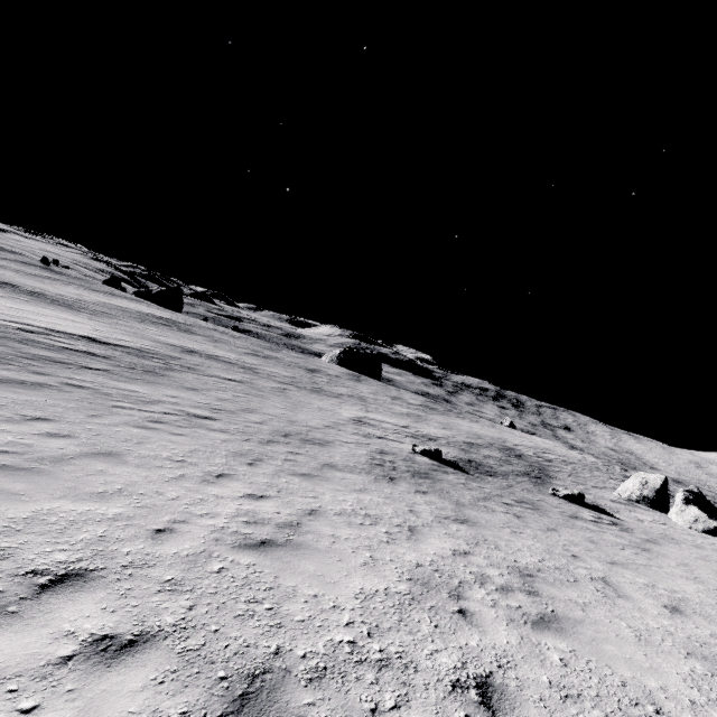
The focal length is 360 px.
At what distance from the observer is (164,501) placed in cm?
572

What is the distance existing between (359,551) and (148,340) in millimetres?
27732

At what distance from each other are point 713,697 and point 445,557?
3.46 m

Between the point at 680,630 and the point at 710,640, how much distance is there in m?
0.43

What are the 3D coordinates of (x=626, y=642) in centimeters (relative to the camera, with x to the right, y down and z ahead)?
(376, 398, 503)

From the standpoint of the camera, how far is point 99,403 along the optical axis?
10.1 metres

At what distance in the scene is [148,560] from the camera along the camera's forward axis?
160 inches

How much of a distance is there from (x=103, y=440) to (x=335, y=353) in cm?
6967

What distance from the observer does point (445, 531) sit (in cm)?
796

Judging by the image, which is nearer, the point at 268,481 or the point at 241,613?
the point at 241,613

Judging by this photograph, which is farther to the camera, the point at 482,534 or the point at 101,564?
the point at 482,534

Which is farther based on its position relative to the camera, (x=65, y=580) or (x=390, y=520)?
(x=390, y=520)

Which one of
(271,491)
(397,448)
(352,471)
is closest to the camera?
(271,491)

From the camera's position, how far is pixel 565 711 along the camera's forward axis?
11.0 feet

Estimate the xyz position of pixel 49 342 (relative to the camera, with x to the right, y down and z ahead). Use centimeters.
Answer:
(-1399, -74, 1625)

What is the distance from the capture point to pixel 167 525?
4961 mm

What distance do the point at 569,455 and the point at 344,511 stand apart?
124 ft

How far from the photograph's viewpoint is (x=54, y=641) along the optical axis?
2.76m

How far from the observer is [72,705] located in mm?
2340

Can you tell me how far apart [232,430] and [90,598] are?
839cm

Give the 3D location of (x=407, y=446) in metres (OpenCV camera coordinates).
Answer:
(2.55, 4.60, 18.73)

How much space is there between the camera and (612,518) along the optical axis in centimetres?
1570

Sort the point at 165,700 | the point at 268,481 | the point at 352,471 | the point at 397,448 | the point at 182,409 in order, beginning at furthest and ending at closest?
1. the point at 397,448
2. the point at 182,409
3. the point at 352,471
4. the point at 268,481
5. the point at 165,700
